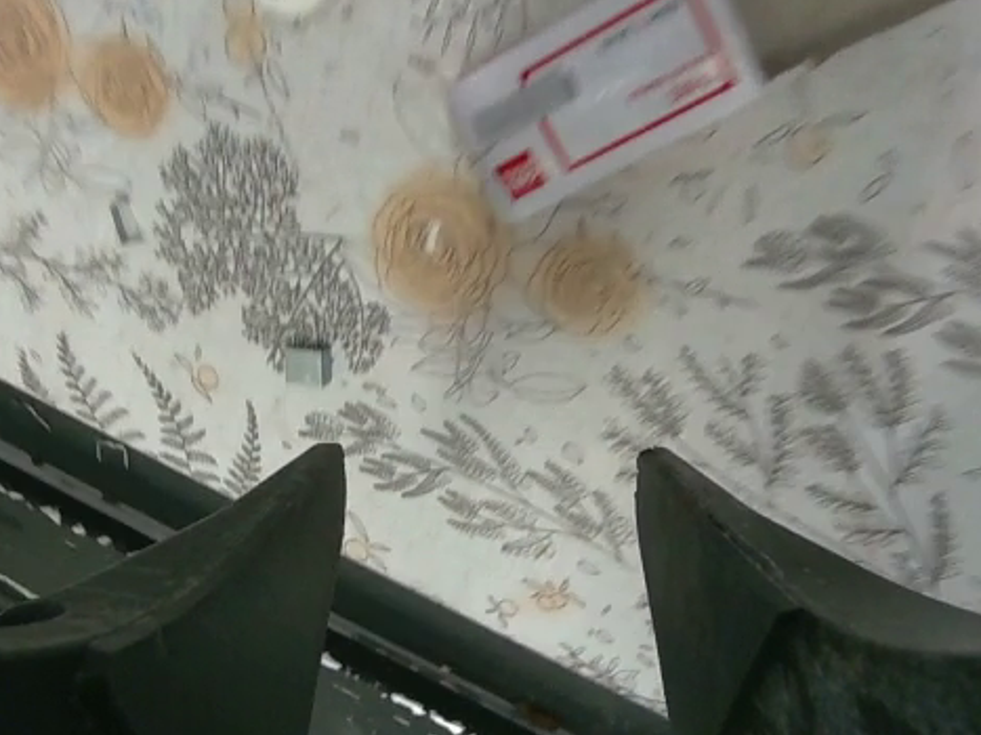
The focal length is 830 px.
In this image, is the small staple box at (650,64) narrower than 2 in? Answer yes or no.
yes
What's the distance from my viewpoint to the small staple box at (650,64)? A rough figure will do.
18 cm
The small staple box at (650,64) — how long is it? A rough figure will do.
7 cm
